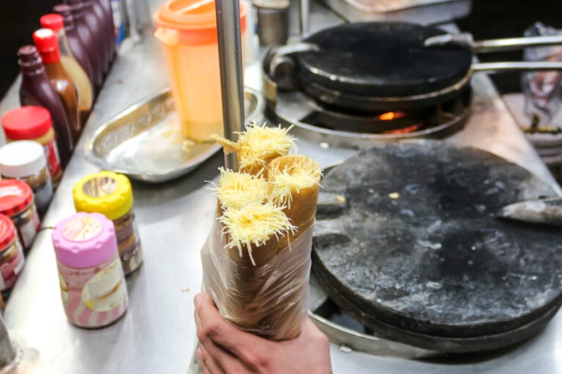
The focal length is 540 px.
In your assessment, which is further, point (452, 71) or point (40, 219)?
point (452, 71)

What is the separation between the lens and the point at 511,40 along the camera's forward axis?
144 cm

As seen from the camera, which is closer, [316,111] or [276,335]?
[276,335]

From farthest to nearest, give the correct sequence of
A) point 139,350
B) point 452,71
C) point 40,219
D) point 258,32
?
point 258,32
point 452,71
point 40,219
point 139,350

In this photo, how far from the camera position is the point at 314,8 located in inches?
89.4

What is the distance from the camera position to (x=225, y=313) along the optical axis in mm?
727

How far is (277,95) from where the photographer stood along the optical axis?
159 cm

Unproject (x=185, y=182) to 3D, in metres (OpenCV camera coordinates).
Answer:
(-0.23, -0.01, 1.30)

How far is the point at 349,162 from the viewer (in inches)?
47.6

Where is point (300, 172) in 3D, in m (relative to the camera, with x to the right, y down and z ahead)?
(0.02, -0.02, 0.59)

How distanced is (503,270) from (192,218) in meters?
0.63

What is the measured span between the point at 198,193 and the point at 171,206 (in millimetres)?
77

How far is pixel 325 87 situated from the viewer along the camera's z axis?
4.81 ft

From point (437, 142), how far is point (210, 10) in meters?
0.64

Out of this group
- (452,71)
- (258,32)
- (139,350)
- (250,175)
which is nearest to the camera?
(250,175)

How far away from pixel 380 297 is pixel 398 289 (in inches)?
1.5

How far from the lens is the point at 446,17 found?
2046mm

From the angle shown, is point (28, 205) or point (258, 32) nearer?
point (28, 205)

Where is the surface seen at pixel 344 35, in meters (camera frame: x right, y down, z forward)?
(0.19, -0.46, 1.67)

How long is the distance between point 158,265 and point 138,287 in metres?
0.07

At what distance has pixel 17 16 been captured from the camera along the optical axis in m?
1.95

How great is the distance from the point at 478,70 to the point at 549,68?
0.58 ft

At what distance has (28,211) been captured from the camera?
1.05m
